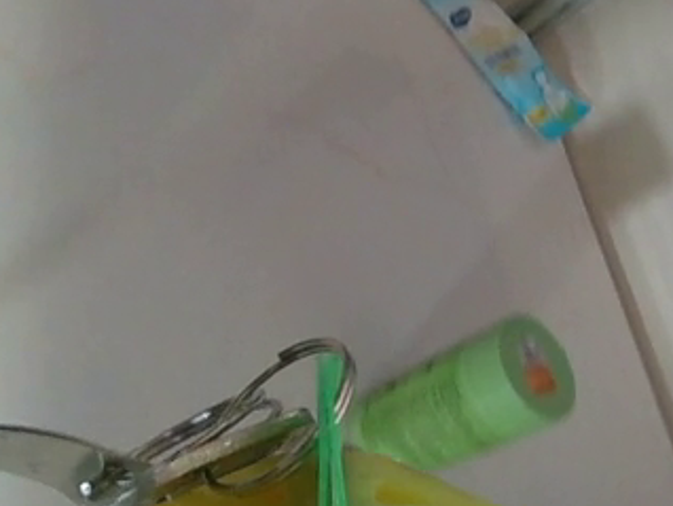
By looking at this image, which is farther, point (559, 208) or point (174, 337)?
point (559, 208)

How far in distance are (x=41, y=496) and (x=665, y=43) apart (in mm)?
600

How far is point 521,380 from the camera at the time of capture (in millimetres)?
356

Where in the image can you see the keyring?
[214, 437]

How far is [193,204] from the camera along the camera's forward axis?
17.00 inches

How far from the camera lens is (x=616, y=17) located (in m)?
0.734

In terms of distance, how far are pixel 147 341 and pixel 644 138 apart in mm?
487

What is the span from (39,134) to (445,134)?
312mm

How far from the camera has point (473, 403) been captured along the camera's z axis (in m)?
0.364

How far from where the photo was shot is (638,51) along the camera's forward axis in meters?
0.711

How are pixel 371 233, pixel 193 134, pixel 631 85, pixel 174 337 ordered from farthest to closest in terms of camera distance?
pixel 631 85 → pixel 371 233 → pixel 193 134 → pixel 174 337

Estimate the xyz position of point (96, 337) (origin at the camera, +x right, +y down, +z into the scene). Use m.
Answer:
(-0.105, 0.037, 0.364)

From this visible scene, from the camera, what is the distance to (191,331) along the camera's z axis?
15.59 inches

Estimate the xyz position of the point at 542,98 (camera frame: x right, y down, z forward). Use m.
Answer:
(0.171, -0.128, 0.686)

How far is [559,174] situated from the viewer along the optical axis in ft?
2.241

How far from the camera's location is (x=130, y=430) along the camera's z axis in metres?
0.355

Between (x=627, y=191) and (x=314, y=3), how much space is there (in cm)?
31.3

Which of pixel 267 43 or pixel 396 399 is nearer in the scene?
pixel 396 399
